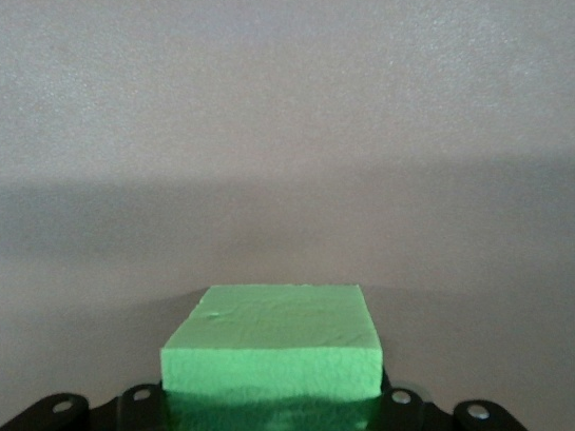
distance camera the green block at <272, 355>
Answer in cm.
around 11.1 cm

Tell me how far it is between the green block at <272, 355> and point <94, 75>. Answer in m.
around 0.119 m

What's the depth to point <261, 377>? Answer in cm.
around 11.2 cm

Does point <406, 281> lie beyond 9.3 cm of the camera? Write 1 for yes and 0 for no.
1

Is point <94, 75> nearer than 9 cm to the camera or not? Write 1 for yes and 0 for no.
0

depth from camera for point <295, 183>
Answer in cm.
around 15.7 cm

